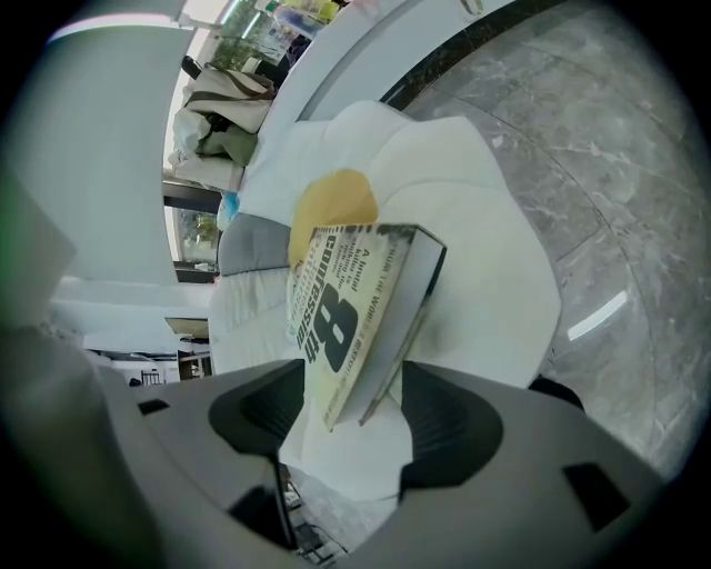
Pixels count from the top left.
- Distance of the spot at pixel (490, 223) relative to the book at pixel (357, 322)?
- 0.132 metres.
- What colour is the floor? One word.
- Grey
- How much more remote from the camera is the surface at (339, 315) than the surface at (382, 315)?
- 0.044 metres.
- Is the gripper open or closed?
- The gripper is open, with its two fingers apart.
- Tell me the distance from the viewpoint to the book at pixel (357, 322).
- 0.113 metres.
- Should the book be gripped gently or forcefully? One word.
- Gently
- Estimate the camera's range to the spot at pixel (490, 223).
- 0.111 metres.
